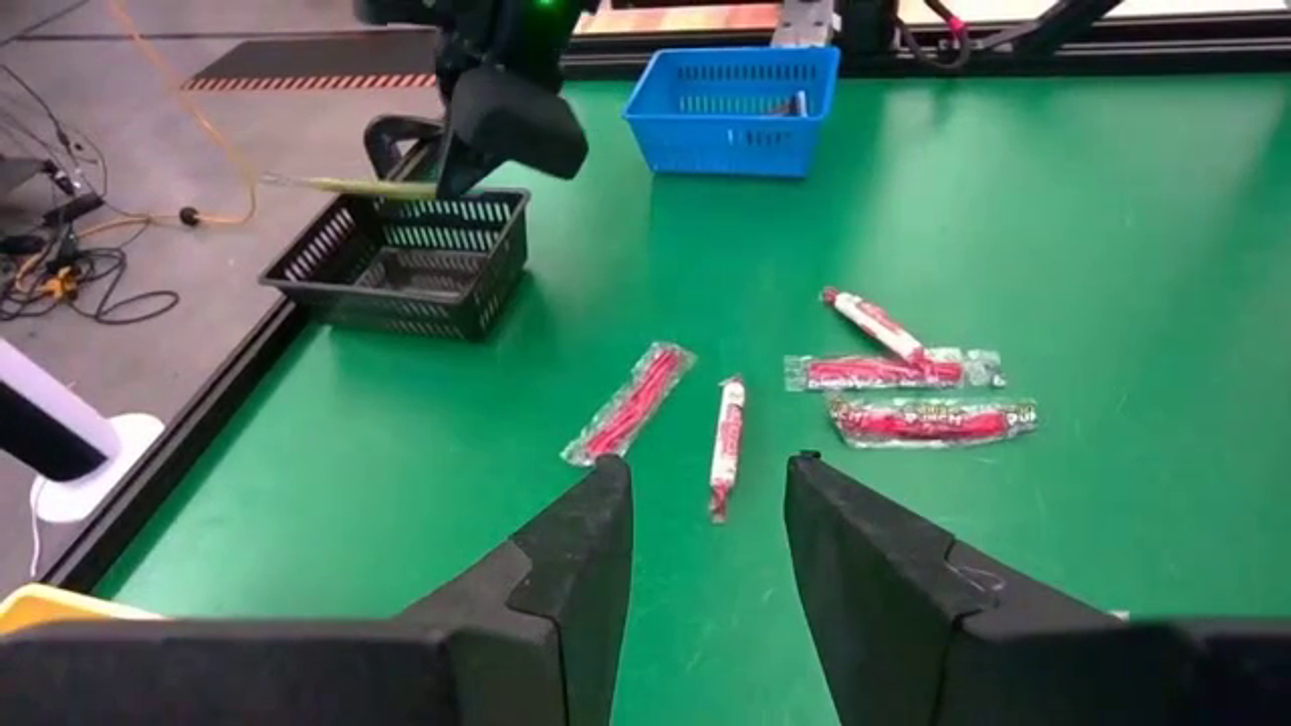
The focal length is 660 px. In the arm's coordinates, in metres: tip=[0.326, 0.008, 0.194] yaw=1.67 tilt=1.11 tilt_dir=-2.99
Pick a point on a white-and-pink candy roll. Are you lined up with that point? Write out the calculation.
White-and-pink candy roll: at (872, 319)
Spot straight below the gripper: below the picture
Offset right in the picture ≈ 0.099 m
Offset up in the picture ≈ 0.219 m
Picture right, in the arm's axes = (cos(yaw), sin(yaw)) = (cos(1.67), sin(1.67)) = (-0.099, 0.995)
Picture up, in the arm's axes = (-sin(yaw), cos(yaw)) = (-0.995, -0.099)
Move = offset right * picture right + offset up * picture up = 0.099 * (-0.099, 0.995) + 0.219 * (-0.995, -0.099) = (-0.228, 0.077) m
Target = tip + move = (0.326, 0.008) + (-0.228, 0.077) = (0.098, 0.085) m
Distance to move = sqrt((-0.228)^2 + 0.077^2) = 0.241 m
Lined up (within 0.02 m)? 0.241 >= 0.02, so no
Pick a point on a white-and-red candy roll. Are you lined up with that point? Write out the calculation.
White-and-red candy roll: at (733, 386)
Spot straight below the gripper: below the picture
Offset right in the picture ≈ 0.015 m
Offset up in the picture ≈ 0.183 m
Picture right, in the arm's axes = (cos(yaw), sin(yaw)) = (cos(1.67), sin(1.67)) = (-0.099, 0.995)
Picture up, in the arm's axes = (-sin(yaw), cos(yaw)) = (-0.995, -0.099)
Move = offset right * picture right + offset up * picture up = 0.015 * (-0.099, 0.995) + 0.183 * (-0.995, -0.099) = (-0.184, -0.003) m
Target = tip + move = (0.326, 0.008) + (-0.184, -0.003) = (0.142, 0.005) m
Distance to move = sqrt((-0.184)^2 + (-0.003)^2) = 0.184 m
Lined up (within 0.02 m)? 0.184 >= 0.02, so no
